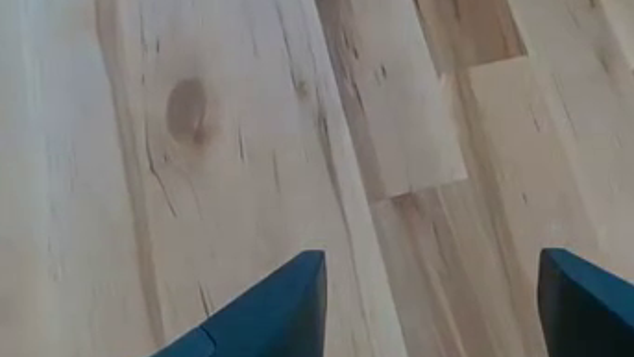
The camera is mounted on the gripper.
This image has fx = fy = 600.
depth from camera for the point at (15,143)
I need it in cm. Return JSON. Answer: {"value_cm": 26.6}
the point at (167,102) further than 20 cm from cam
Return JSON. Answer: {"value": true}
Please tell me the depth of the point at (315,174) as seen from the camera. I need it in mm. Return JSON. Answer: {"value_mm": 253}
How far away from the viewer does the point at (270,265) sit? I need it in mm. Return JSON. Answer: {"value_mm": 241}
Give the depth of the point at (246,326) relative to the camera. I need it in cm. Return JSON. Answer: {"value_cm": 7.6}
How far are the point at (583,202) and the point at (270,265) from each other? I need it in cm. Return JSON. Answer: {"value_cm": 13.1}
